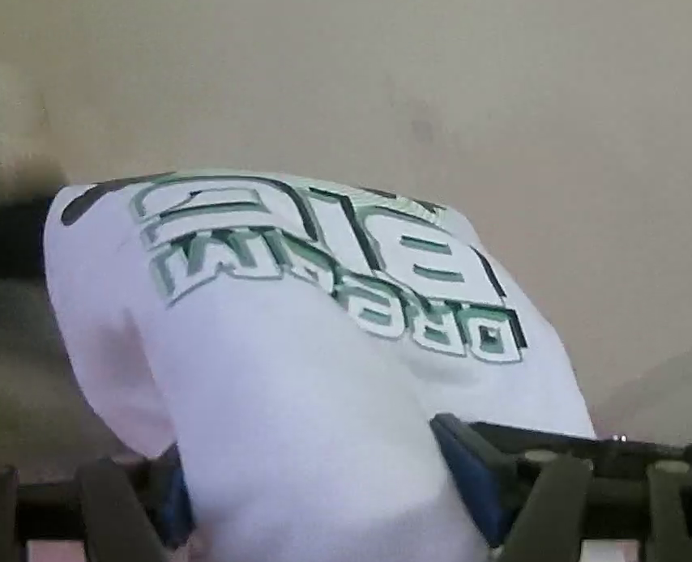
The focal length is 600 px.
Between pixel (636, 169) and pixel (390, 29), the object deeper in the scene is pixel (636, 169).
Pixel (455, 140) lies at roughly 508 mm from the camera.
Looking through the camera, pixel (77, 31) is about 432 mm away.
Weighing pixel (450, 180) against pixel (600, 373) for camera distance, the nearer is pixel (450, 180).
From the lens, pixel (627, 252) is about 573 mm away.
